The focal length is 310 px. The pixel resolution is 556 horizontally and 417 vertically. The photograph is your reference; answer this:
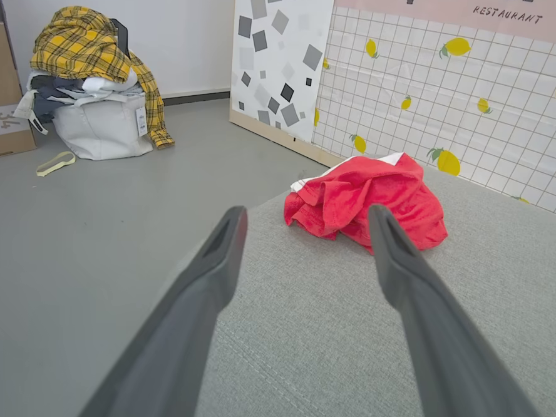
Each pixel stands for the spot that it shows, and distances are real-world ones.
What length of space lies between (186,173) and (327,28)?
0.769 metres

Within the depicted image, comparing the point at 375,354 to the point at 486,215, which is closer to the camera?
the point at 375,354

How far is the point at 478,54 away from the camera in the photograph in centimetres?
82.2

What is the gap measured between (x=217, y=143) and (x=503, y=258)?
1310mm

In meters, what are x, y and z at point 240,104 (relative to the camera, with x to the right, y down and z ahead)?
(-0.198, -0.542, 1.568)

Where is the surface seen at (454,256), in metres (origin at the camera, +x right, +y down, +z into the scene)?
(0.203, 0.055, 0.342)

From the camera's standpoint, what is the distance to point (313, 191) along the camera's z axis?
0.339m

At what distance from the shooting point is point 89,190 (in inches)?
41.80

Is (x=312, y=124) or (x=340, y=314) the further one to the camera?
(x=312, y=124)

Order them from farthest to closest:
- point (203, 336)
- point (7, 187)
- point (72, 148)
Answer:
point (72, 148)
point (7, 187)
point (203, 336)

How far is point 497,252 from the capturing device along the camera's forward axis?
0.351 meters

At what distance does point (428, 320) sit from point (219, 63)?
209.4 cm

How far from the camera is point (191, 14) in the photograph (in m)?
1.629

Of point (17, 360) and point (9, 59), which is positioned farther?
point (9, 59)

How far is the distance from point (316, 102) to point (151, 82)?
68.3 centimetres

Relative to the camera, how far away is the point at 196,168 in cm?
125.2

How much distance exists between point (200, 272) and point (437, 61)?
1.077m

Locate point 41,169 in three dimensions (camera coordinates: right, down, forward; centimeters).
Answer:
(-88.5, -14.5, 115.4)

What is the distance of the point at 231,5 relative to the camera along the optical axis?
1.747 metres

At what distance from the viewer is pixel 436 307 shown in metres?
0.067

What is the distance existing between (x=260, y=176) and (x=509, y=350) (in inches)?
41.58

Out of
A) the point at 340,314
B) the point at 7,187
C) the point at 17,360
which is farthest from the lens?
the point at 7,187

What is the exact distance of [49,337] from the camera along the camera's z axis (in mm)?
628
